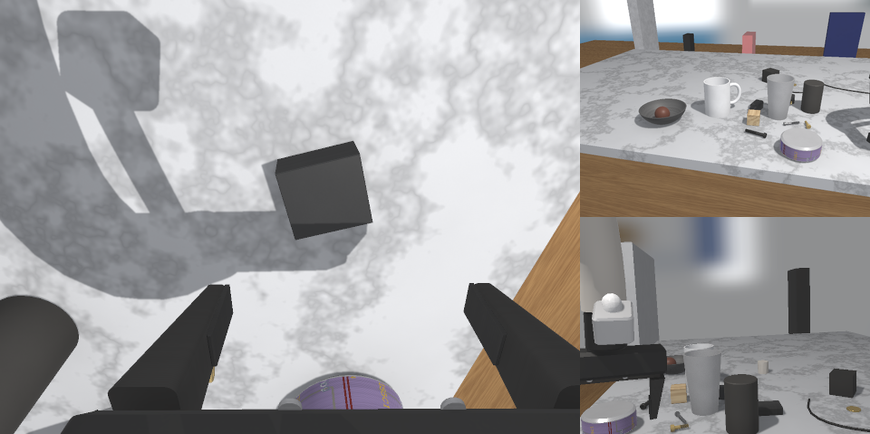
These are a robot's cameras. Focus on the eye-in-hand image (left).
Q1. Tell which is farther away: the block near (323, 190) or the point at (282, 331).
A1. The point at (282, 331)

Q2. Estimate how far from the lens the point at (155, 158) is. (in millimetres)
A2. 193 millimetres

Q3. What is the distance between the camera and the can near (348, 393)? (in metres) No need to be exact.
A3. 0.24 metres

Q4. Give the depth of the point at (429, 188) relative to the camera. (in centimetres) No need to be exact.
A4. 20 centimetres

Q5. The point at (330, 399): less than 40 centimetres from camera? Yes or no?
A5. Yes

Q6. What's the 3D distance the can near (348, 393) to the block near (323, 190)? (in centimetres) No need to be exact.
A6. 15 centimetres

